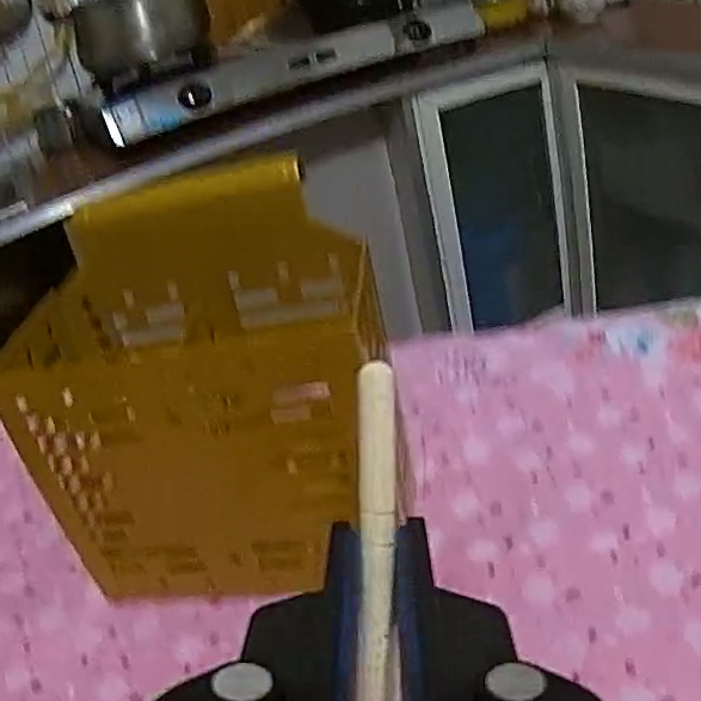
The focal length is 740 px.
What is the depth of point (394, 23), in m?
1.206
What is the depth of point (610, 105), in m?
1.221
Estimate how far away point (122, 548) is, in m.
0.304
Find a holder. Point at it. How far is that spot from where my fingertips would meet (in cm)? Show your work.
Where the fingertips would meet: at (379, 551), depth ≈ 12.9 cm
Holder: at (192, 425), depth ≈ 26.4 cm
Ahead = object depth - fingertip depth = 26.4 - 12.9 = 13.5 cm
Right of the fingertips ≈ -6.7 cm
Down from the fingertips ≈ -0.8 cm
Straight-line distance = sqrt(ahead^2 + right^2 + down^2) = sqrt(13.5^2 + (-6.7)^2 + (-0.8)^2) = 15.1 cm
